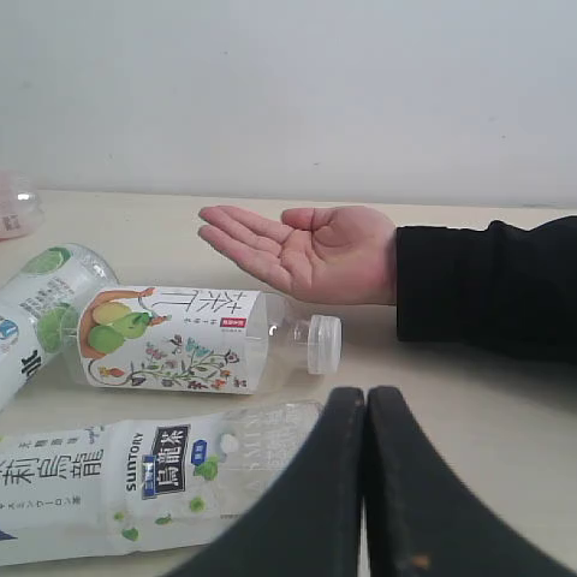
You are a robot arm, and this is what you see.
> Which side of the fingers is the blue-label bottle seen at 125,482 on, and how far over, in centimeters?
11cm to the left
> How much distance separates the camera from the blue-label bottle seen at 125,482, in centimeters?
28cm
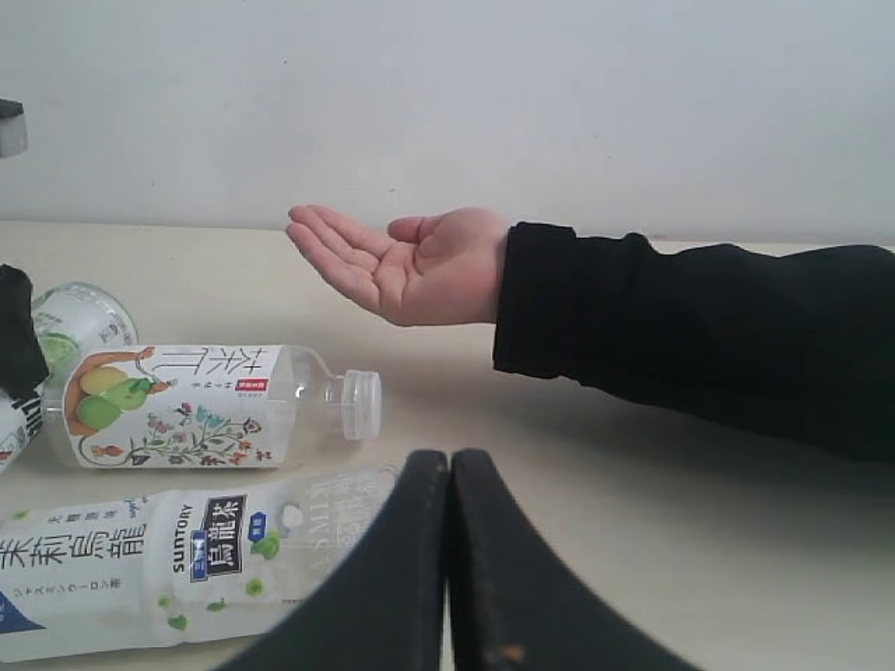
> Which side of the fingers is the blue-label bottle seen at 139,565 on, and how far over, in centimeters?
12cm to the left
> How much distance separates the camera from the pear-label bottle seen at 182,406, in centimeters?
37cm
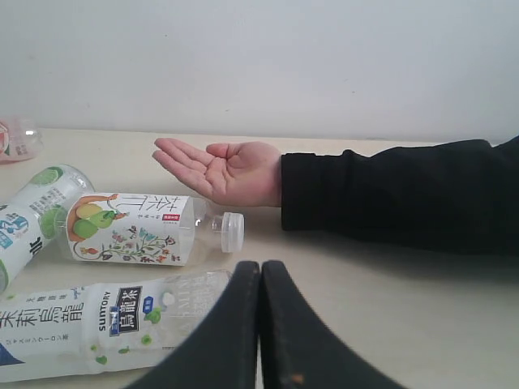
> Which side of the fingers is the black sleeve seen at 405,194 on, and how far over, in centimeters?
13cm to the right
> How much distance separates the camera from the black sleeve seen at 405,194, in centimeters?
35cm
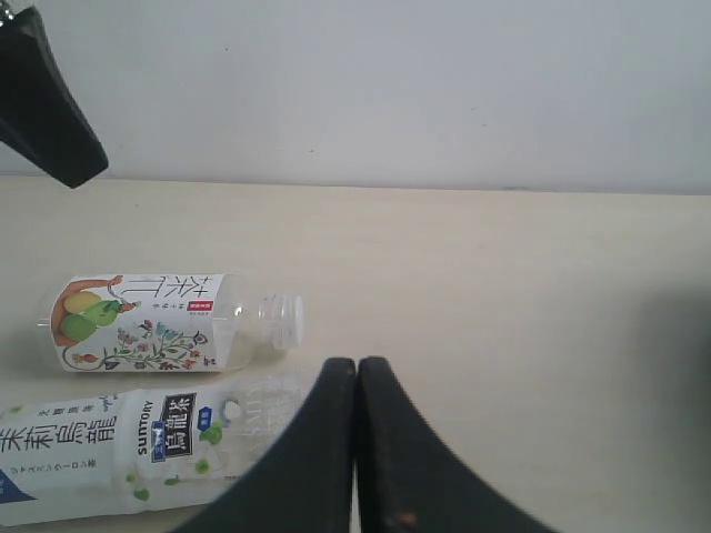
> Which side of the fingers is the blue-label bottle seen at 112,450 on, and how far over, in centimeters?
12cm to the left
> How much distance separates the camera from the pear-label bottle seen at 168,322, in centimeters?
37cm
